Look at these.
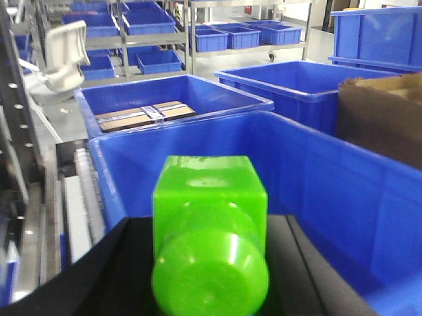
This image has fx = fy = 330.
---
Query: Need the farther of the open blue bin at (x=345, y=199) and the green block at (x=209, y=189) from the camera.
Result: the open blue bin
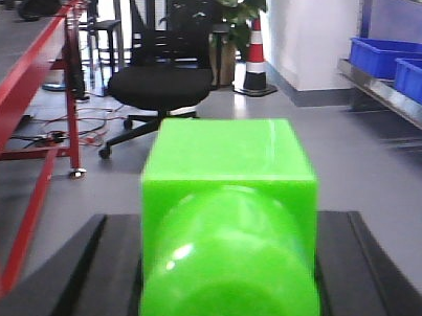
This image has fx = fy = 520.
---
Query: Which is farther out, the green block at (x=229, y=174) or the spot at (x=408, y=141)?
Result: the spot at (x=408, y=141)
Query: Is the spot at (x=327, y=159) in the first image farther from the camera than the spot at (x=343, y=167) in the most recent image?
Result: no
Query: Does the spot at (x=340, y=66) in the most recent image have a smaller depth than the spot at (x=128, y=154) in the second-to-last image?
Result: no
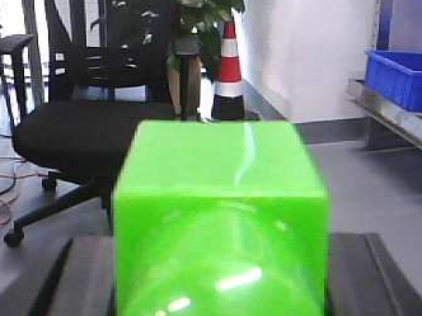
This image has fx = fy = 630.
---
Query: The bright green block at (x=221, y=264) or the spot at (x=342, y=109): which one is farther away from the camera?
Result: the spot at (x=342, y=109)
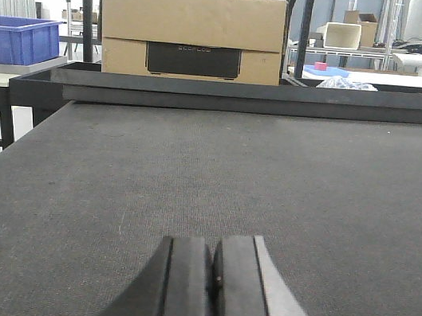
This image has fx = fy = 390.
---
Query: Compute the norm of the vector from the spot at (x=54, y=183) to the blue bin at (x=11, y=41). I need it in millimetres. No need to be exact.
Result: approximately 1179 millimetres
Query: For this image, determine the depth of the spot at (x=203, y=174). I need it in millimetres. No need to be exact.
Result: approximately 596 millimetres
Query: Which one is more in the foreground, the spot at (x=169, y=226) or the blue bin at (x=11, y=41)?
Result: the spot at (x=169, y=226)
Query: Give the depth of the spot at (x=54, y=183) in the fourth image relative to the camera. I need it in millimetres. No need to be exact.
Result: approximately 530 millimetres
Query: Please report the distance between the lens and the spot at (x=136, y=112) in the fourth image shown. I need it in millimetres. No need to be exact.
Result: approximately 933 millimetres
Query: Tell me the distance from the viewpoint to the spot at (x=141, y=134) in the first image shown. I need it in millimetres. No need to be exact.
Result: approximately 537 millimetres
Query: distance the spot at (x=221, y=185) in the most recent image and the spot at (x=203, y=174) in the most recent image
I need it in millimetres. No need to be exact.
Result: approximately 45 millimetres
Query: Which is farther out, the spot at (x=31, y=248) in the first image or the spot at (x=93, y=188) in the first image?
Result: the spot at (x=93, y=188) in the first image
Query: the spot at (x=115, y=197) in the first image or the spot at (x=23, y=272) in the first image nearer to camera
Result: the spot at (x=115, y=197) in the first image
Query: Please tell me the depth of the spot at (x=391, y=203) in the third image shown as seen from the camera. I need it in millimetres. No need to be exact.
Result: approximately 2354 millimetres
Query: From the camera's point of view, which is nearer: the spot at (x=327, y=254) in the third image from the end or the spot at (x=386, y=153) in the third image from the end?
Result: the spot at (x=327, y=254) in the third image from the end
